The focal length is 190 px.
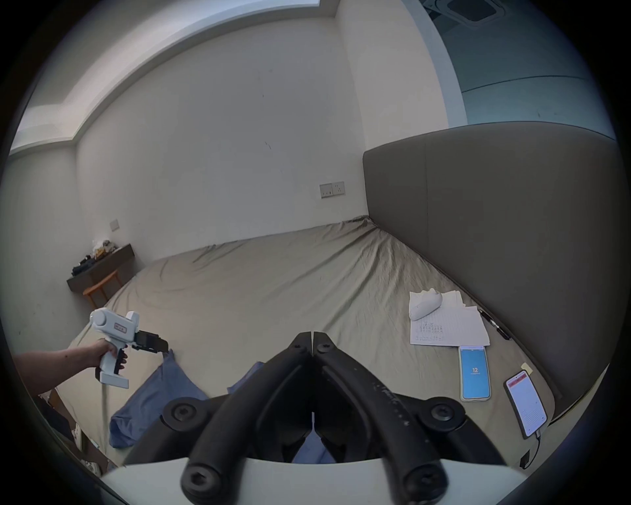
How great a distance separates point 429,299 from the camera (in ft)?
1.48

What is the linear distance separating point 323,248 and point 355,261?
0.805ft

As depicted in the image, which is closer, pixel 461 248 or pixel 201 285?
pixel 461 248

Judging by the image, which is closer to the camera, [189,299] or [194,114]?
[189,299]

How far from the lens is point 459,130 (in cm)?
33.7

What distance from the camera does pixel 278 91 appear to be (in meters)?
0.97

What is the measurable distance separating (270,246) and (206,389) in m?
0.90

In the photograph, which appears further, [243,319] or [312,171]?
[312,171]

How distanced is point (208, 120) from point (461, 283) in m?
1.73

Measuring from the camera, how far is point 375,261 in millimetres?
766

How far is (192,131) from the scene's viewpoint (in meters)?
1.01

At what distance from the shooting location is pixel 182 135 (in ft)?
3.29

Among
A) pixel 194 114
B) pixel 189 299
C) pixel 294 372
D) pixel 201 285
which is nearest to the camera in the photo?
pixel 294 372

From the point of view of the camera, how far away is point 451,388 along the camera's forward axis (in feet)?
0.79

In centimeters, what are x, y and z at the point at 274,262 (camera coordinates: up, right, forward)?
(-5.0, -20.3, 91.6)

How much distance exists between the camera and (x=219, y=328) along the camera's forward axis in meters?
0.52

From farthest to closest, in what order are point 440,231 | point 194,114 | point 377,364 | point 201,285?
point 194,114 > point 201,285 > point 440,231 > point 377,364

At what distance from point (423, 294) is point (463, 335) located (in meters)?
0.18

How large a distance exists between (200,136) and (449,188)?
1.54 metres

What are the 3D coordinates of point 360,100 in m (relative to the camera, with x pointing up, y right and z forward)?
(1.078, 0.315, 1.012)

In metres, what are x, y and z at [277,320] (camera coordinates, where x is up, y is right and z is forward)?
(-0.205, -0.117, 0.539)

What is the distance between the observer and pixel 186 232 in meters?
1.30

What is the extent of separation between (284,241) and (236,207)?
0.48m
